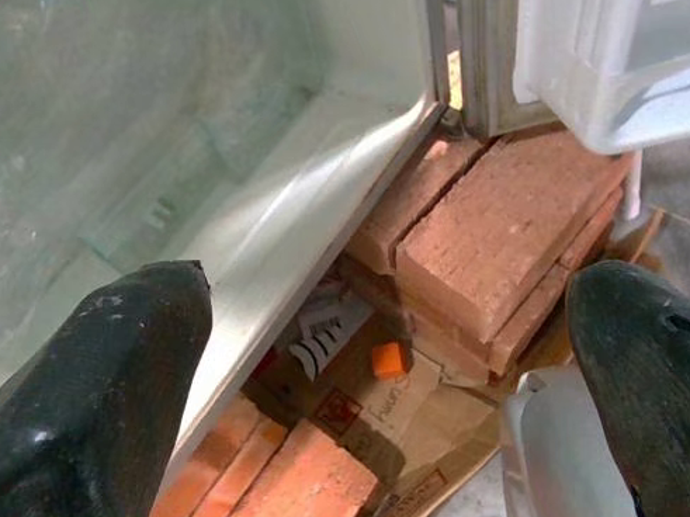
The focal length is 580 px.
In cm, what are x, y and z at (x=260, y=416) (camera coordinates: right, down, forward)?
(-7.0, 13.1, 47.1)

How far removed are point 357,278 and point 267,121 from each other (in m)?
0.209

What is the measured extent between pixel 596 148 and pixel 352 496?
0.347 m

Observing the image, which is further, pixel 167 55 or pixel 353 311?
pixel 353 311

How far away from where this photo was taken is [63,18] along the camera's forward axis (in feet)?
0.935

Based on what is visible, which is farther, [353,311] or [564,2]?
[353,311]

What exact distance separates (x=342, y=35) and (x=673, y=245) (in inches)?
17.60

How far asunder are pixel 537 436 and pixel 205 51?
30.7 cm

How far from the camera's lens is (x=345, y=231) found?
0.427 meters

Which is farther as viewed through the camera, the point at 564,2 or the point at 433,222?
the point at 433,222

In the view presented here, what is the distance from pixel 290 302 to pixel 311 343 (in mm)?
233

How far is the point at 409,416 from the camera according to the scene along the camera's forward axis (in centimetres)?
57.8

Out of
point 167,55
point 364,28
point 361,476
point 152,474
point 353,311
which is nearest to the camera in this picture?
point 152,474

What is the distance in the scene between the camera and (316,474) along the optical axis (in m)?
0.507

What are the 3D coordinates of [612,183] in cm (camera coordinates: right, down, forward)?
(22.7, -6.4, 48.0)

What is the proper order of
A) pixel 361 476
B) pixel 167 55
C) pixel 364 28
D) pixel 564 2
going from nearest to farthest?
pixel 564 2 → pixel 167 55 → pixel 364 28 → pixel 361 476

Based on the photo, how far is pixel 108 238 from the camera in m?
0.381

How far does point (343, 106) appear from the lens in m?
0.466

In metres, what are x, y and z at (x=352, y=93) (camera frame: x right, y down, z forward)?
(0.006, -0.135, 0.467)

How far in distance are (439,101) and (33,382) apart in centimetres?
42.1

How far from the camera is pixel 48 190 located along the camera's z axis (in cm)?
33.0

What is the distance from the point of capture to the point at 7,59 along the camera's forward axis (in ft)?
0.896

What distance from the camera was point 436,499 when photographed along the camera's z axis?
0.473 metres
